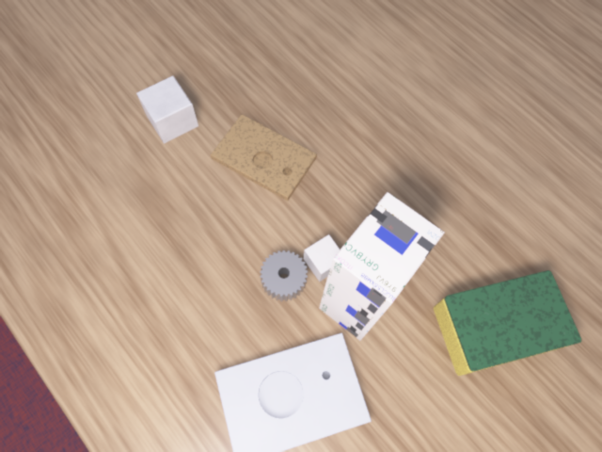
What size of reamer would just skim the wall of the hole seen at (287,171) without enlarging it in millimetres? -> 9 millimetres
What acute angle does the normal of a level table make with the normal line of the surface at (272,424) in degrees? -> 0°
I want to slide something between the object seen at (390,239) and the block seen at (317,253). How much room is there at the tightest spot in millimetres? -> 7 millimetres
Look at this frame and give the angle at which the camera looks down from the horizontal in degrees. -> 68°
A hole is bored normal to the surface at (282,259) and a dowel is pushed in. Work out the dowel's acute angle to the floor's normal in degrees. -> 0°
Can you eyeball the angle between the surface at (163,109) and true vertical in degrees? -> 90°
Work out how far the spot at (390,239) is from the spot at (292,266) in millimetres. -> 137 millimetres
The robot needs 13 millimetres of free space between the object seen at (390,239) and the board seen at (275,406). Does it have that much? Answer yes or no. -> no
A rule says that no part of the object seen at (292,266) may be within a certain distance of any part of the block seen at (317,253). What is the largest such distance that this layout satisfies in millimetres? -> 5 millimetres
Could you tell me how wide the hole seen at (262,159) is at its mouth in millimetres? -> 19 millimetres
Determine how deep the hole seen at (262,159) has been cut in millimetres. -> 5 millimetres
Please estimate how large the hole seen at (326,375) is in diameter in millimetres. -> 7 millimetres
